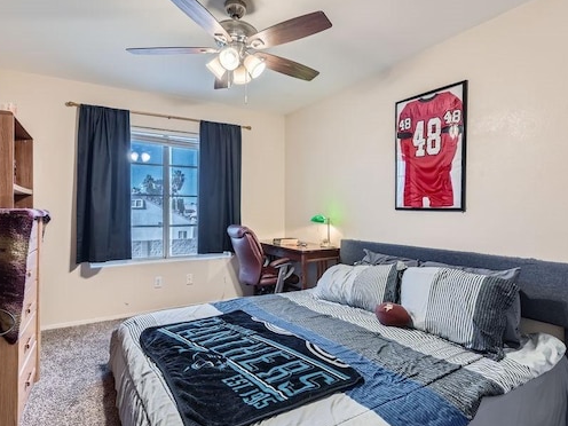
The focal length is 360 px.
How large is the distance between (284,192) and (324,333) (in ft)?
9.68

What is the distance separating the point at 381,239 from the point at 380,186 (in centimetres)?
50

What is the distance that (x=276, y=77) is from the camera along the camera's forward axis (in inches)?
134

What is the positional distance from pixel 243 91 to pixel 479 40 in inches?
89.3

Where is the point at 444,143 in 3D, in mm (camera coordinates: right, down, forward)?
(1224, -525, 2665)

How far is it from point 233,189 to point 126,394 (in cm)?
292

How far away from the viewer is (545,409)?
162 centimetres

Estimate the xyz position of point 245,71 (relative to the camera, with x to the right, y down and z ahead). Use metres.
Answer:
(-0.25, -0.93, 2.37)

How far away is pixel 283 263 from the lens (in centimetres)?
369

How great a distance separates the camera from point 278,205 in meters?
4.80

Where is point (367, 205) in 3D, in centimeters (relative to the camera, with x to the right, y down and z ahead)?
(81, -7, 342)

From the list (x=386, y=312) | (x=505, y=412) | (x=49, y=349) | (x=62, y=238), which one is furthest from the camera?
(x=62, y=238)

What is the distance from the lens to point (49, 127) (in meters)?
3.56

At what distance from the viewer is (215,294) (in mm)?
4374

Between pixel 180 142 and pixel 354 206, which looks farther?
pixel 180 142

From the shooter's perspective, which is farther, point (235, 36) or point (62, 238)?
point (62, 238)

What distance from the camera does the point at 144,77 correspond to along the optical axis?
3.48 meters

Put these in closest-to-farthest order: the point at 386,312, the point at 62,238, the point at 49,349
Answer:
the point at 386,312, the point at 49,349, the point at 62,238

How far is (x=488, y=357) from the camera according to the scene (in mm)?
1714

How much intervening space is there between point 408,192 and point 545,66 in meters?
1.25

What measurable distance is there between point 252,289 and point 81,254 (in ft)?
6.32

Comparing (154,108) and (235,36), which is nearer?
(235,36)

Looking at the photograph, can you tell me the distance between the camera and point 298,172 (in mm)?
4504
